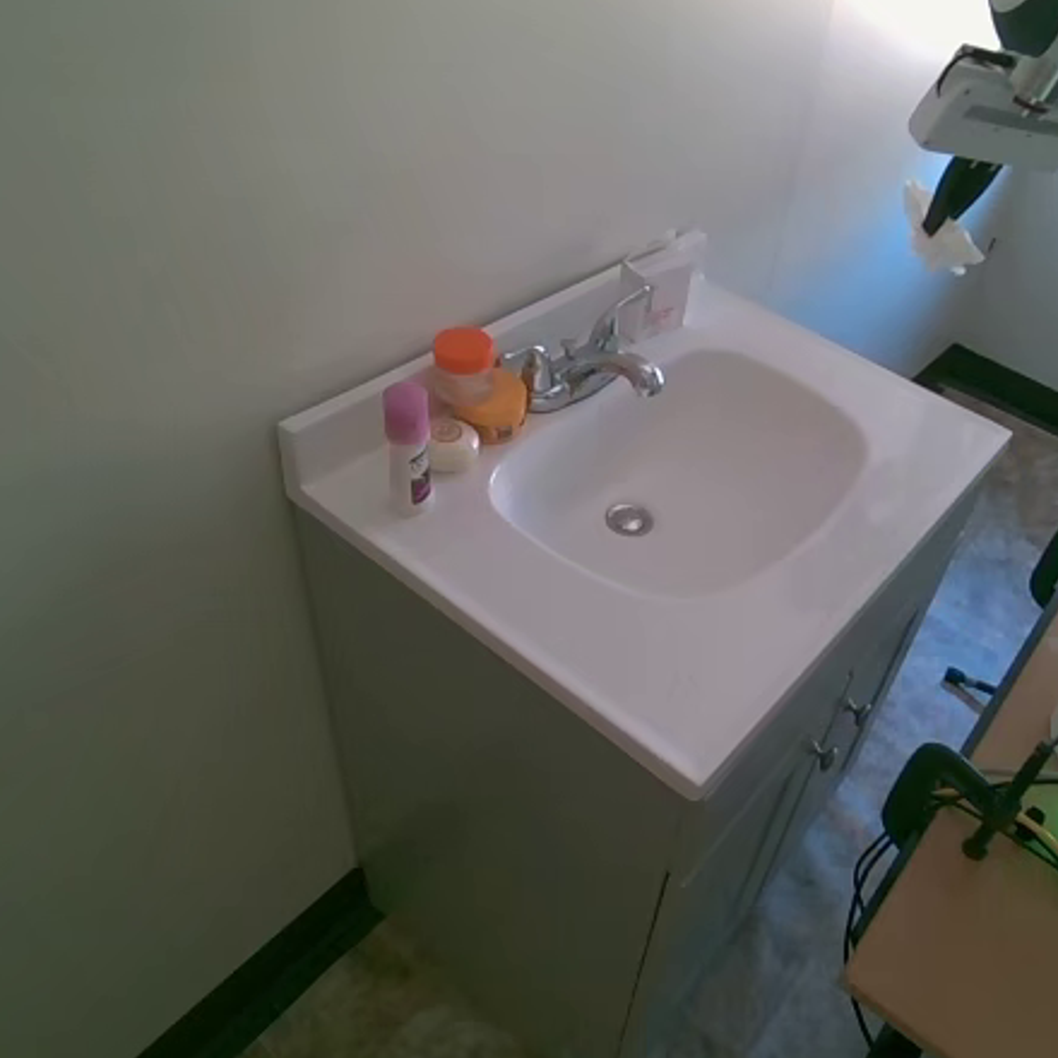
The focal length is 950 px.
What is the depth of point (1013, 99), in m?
0.890
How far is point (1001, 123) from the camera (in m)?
0.912
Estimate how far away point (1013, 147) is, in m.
0.942
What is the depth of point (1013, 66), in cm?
86.7
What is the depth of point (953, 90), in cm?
86.5
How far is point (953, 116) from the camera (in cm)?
88.5
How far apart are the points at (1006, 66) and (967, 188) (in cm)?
12.9
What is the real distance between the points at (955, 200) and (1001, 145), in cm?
7.0
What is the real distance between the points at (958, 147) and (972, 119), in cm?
3.0
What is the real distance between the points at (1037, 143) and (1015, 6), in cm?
23.8
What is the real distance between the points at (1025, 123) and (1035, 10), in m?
0.214
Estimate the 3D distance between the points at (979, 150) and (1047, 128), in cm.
7.6
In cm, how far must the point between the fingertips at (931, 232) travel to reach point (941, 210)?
3.5
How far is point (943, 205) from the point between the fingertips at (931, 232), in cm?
4.0
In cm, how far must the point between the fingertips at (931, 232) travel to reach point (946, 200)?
4.6
